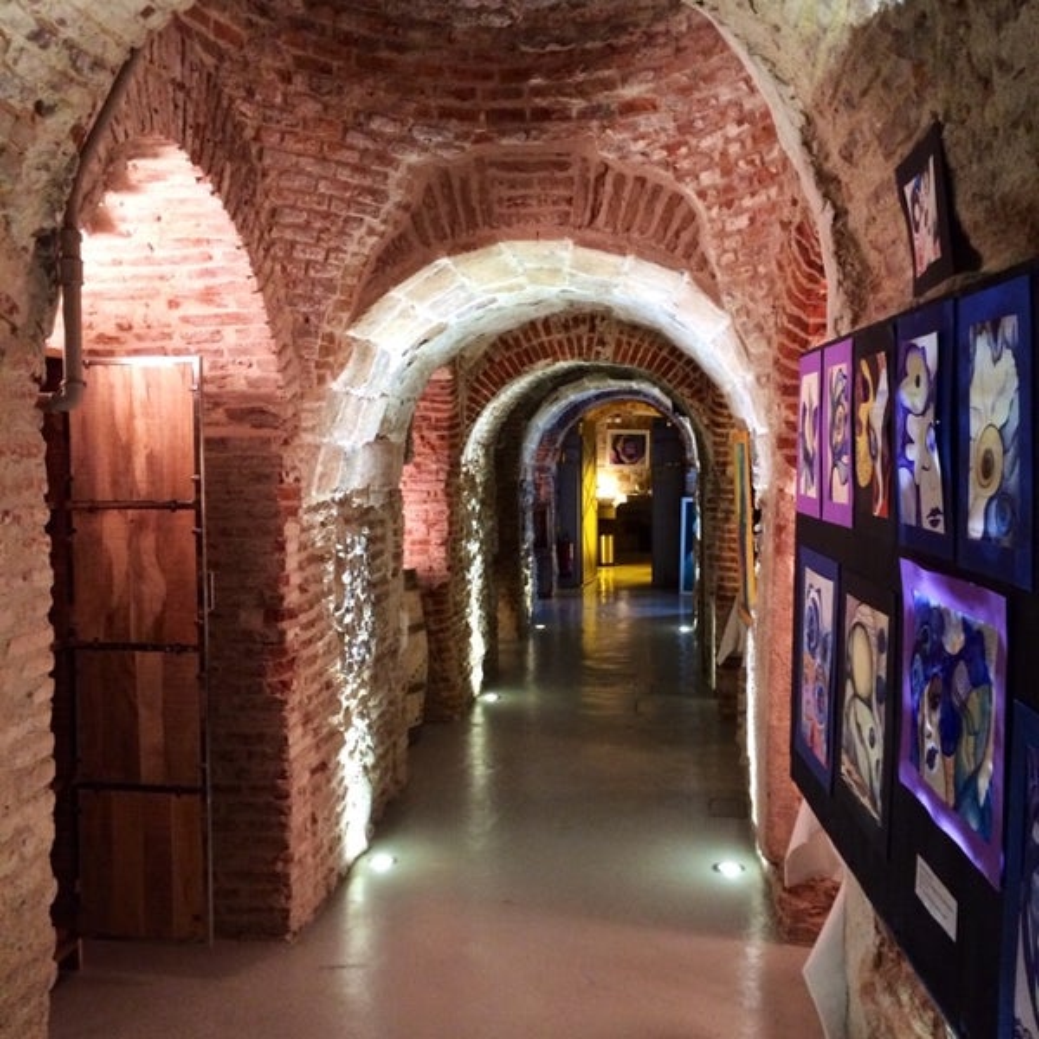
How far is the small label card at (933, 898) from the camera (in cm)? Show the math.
Edges: (918, 856), (955, 940)
True span ≈ 19.3 cm
Span in the image = √((955 − 918)² + (940 − 856)²) = 92 px
Focal length ≈ 1000 px
Depth = focal length × true span ÷ span in the image = 1000 × 19.3 ÷ 92 = 209.8 cm
